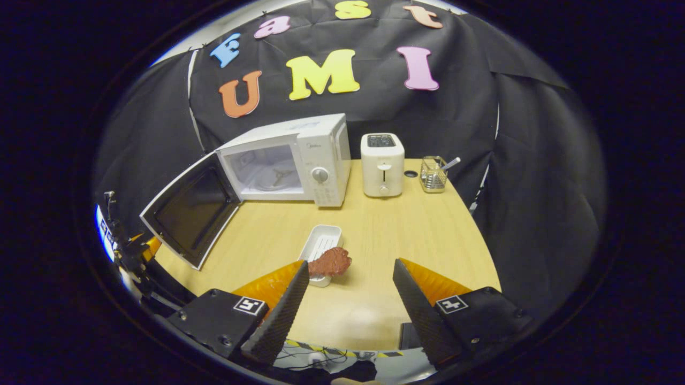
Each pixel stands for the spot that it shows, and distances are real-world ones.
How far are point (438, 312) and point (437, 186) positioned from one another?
510 millimetres

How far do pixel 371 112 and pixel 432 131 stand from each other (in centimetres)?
31.9

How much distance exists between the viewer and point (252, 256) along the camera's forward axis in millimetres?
366

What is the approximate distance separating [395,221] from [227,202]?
545 mm

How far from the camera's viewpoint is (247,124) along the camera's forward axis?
0.81m

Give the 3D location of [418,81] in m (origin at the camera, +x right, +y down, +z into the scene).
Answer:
(0.337, -0.610, 0.561)

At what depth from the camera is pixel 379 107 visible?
0.70m

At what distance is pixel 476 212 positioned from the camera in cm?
89.0

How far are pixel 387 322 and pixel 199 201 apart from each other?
571mm

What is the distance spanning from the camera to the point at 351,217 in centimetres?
45.9

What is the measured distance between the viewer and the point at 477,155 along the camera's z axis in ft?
2.29

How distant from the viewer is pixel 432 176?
1.588 feet

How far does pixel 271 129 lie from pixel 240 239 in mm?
410

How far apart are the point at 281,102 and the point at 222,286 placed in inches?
37.03

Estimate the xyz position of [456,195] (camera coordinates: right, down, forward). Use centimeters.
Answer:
(36.3, -0.4, 47.4)

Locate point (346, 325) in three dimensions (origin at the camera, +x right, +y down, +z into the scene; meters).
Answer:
(0.001, 0.255, 0.217)

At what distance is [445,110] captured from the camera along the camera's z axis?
619mm

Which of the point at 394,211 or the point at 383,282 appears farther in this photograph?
the point at 394,211

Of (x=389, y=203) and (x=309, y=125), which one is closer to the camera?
(x=309, y=125)

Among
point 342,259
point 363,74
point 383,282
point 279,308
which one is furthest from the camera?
point 363,74

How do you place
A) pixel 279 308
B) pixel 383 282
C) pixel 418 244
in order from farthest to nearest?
pixel 418 244 > pixel 383 282 > pixel 279 308

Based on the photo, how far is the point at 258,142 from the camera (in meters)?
0.40

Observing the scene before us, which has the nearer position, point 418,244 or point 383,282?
point 383,282
